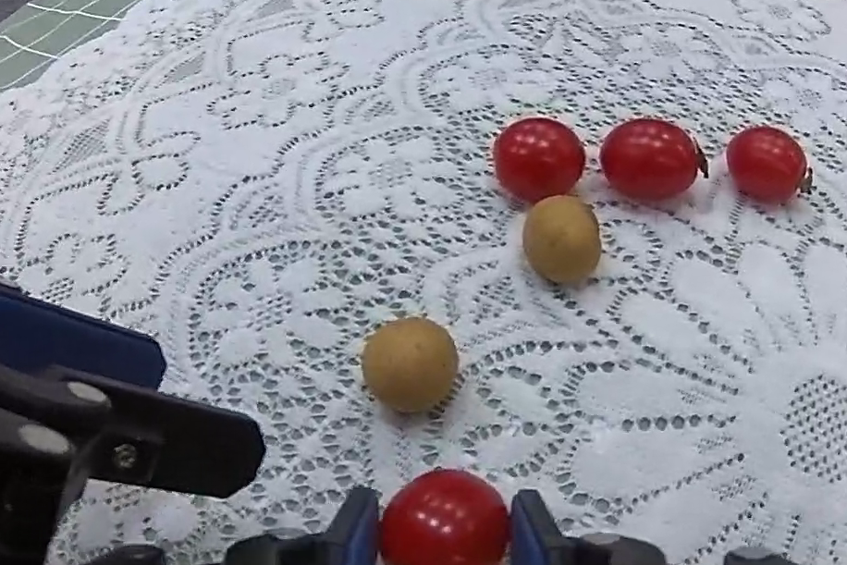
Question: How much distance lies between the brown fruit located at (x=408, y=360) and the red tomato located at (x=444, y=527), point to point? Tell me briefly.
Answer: Close to 5.7 cm.

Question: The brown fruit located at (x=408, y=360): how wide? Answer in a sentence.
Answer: My estimate is 2.6 cm.

